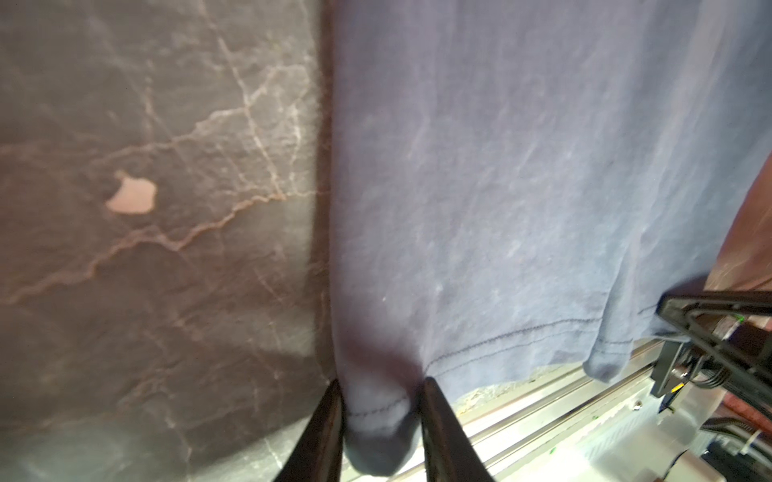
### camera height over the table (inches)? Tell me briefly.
It's 2.9 inches up.

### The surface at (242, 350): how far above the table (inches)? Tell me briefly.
Its height is 0.0 inches.

